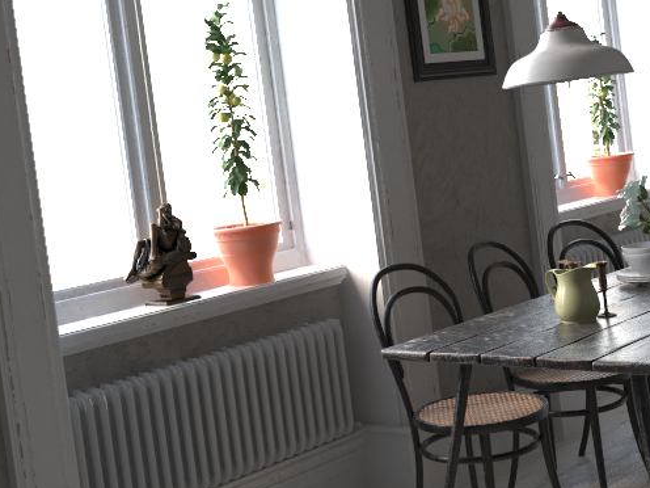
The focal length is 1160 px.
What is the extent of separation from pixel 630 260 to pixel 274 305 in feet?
4.10

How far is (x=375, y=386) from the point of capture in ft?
14.0

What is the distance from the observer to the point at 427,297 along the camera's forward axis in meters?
4.31

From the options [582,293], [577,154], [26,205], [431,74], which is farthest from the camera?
[577,154]

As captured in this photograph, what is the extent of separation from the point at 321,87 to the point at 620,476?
180 centimetres

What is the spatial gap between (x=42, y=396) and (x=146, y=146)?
107 centimetres

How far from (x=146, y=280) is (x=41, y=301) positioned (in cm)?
67

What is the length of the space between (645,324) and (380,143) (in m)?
1.21

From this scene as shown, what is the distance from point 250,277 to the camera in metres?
4.00

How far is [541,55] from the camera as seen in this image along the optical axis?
3.27 m

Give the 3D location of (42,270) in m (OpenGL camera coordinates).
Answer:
(-0.77, -0.07, -3.15)

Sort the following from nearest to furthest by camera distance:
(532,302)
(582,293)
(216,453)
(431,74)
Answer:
(582,293) < (216,453) < (532,302) < (431,74)

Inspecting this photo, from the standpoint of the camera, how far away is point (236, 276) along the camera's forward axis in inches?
158

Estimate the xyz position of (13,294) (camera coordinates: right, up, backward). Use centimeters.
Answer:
(-83, -13, -308)

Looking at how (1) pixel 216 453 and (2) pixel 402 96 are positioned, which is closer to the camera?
(1) pixel 216 453

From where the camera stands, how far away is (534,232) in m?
4.84

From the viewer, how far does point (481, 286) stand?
181 inches

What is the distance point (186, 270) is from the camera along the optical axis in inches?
150

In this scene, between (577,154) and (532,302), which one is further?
(577,154)

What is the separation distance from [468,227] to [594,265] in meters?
1.06

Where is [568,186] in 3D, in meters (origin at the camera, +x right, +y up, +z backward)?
(1.20, 0.28, -5.74)

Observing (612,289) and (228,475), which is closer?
(228,475)

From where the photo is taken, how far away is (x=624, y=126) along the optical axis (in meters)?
6.16
